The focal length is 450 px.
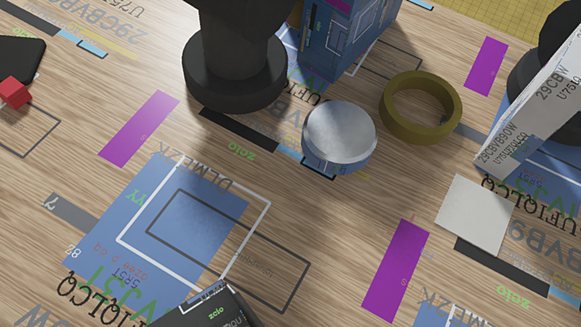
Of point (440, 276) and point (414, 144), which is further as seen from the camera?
point (414, 144)

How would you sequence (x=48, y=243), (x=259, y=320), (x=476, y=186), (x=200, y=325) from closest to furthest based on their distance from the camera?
(x=200, y=325)
(x=259, y=320)
(x=48, y=243)
(x=476, y=186)

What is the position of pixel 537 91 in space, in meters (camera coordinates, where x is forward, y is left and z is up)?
(0.415, -0.228, 0.067)

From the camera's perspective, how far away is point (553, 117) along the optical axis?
16.66 inches

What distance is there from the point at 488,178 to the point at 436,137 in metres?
0.078

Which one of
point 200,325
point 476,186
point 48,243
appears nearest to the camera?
point 200,325

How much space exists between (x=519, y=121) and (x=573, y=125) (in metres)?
0.131

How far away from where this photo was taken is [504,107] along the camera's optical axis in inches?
22.84

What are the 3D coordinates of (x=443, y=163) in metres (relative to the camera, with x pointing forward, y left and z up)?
(0.531, -0.181, 0.000)

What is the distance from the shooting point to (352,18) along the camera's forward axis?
48.5cm

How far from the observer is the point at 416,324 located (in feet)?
1.436

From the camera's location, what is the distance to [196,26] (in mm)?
604

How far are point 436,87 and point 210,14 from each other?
0.978 feet

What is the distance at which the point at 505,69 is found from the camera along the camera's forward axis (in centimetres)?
61.2

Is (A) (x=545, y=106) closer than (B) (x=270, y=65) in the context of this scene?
Yes

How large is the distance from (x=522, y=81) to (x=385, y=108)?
7.08 inches

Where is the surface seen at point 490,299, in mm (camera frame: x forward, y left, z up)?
(456, -203, -138)

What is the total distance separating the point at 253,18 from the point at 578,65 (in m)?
0.292

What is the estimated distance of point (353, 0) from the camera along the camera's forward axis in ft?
1.502

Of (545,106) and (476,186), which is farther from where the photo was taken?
(476,186)

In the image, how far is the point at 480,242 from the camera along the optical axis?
1.584 ft

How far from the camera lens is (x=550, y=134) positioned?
0.439 meters

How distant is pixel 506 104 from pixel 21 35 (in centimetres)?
62.9
